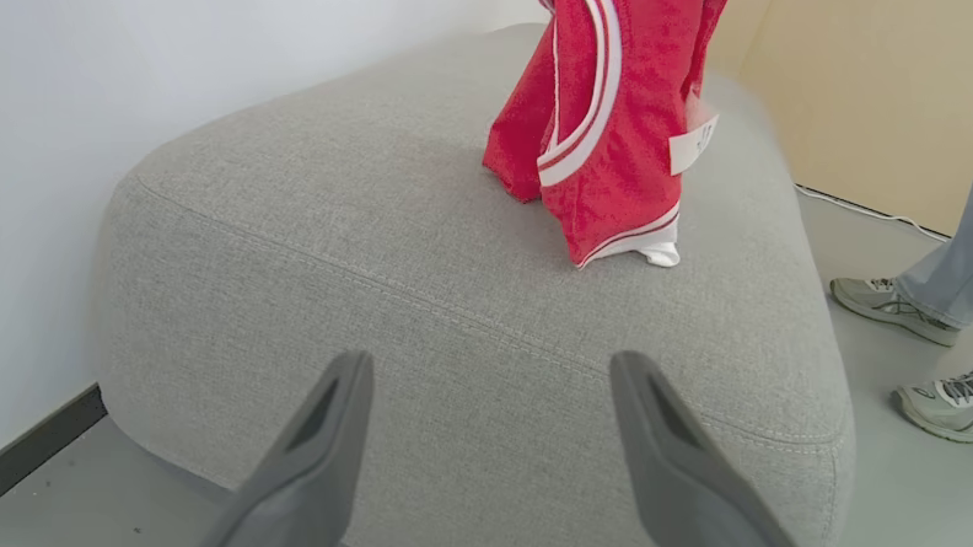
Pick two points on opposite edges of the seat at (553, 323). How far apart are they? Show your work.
Physical span ≈ 48.6 cm
Edges: (167, 143), (854, 463)
Span in the image = √((854 - 167)² + (463 - 143)²) = 758 px
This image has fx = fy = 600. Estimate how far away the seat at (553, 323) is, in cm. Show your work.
Depth = focal length · physical span / span in the image = 600 · 48.6 / 758 = 38.5 cm
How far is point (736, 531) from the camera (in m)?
0.074
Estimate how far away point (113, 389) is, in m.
0.413
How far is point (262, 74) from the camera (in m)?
0.613
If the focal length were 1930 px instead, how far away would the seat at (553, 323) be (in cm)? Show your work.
Depth = focal length · physical span / span in the image = 1930 · 48.6 / 758 = 123.7 cm
